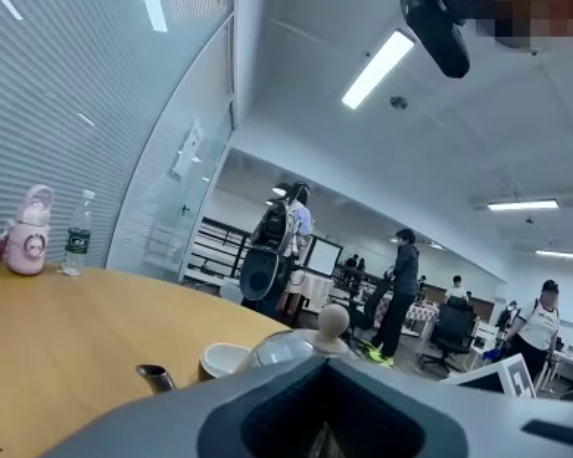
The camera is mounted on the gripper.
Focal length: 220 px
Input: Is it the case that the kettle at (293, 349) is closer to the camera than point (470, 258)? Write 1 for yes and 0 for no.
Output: 1
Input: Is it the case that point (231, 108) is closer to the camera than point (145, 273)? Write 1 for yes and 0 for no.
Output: 0
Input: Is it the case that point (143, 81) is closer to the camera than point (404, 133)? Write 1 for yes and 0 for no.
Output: 1
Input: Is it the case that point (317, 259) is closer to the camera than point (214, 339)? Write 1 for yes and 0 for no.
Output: 0
